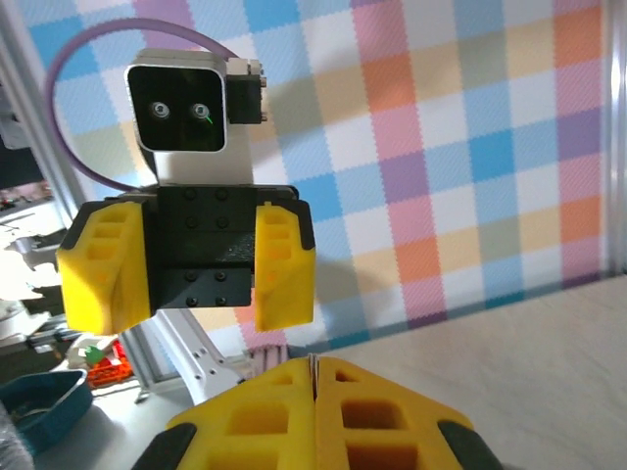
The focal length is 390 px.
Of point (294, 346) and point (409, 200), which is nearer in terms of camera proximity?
point (409, 200)

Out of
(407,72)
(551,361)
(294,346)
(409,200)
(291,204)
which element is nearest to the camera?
(291,204)

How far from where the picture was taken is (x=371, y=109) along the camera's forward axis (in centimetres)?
69.5

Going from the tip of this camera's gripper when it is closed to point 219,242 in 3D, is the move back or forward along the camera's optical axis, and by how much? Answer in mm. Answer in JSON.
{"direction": "forward", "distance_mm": 112}

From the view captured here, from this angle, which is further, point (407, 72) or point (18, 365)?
point (18, 365)

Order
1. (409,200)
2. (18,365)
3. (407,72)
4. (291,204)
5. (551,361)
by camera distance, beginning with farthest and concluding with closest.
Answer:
(18,365) > (409,200) > (407,72) > (551,361) > (291,204)

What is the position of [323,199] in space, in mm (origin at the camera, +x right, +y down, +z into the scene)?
(28, -71, 736)

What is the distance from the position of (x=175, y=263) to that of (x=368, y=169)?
57.0cm

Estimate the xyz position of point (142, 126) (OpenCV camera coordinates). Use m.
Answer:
(-0.077, -0.051, 0.177)

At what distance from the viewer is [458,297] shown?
2.718 ft

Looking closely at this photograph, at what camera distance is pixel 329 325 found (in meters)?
0.822

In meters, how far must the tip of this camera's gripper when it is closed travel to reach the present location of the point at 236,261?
0.125

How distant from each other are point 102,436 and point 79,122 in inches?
22.02

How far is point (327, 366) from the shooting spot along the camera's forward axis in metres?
0.085

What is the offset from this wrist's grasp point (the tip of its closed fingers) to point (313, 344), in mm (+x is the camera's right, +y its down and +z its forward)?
(7, 198, 740)

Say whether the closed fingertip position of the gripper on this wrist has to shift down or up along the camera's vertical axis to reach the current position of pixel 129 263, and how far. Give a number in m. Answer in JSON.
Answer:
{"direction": "up", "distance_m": 0.024}

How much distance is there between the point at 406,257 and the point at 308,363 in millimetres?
728

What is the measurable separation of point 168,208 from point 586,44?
2.720 ft

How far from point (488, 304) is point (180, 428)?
0.889 m

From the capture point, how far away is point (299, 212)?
0.184 meters

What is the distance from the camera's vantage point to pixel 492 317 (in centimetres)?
74.9

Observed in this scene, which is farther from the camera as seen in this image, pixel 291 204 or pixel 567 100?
pixel 567 100

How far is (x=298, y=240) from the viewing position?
16.5 cm

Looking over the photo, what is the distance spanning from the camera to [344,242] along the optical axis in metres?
0.766

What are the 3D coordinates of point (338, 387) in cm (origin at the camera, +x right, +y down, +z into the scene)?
(0.6, 2.9, 7.5)

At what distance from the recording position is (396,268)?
0.794m

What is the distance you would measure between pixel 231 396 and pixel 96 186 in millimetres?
748
